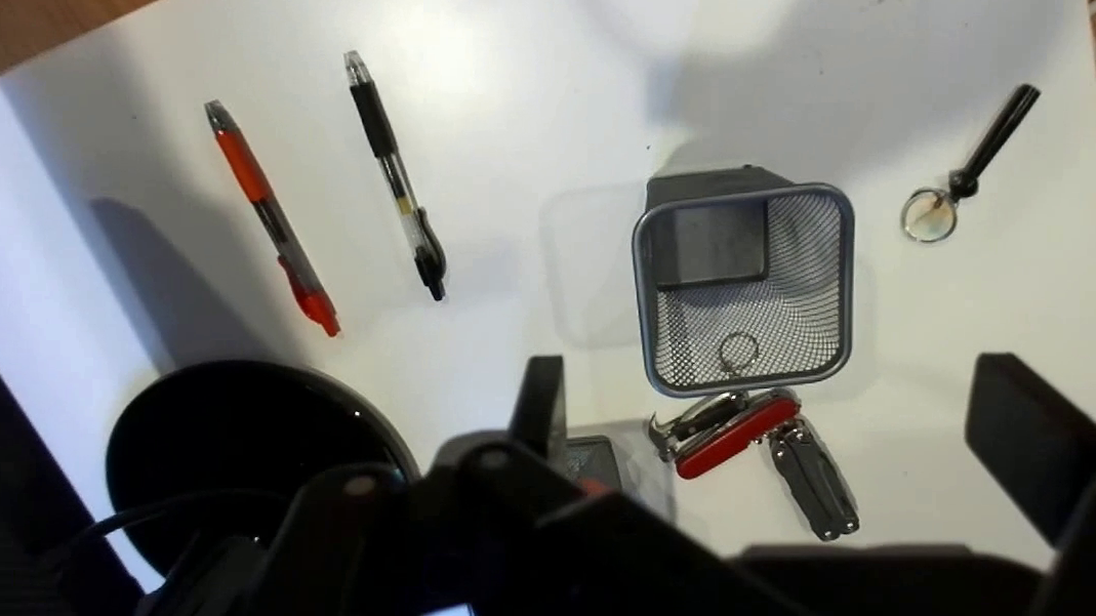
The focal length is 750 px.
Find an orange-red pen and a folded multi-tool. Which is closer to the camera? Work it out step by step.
Orange-red pen: pixel (270, 217), depth ~ 41.9 cm
Folded multi-tool: pixel (814, 479), depth ~ 49.4 cm
Compare the depths: 41.9 < 49.4
Closer: orange-red pen
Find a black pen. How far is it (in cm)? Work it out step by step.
Location: (392, 168)
Edge pixels: (351, 52), (444, 298)
Span in pixels = sqrt((444 - 351)**2 + (298 - 52)**2) = 263 px
Actual span ~ 14.3 cm
Depth = focal length * actual span / span in pixels = 750 * 14.3 / 263 = 40.8 cm
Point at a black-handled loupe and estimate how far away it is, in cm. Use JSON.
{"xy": [995, 139], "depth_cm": 42.1}
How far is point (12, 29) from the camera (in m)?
1.05
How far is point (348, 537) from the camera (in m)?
0.10
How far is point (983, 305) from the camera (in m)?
0.47
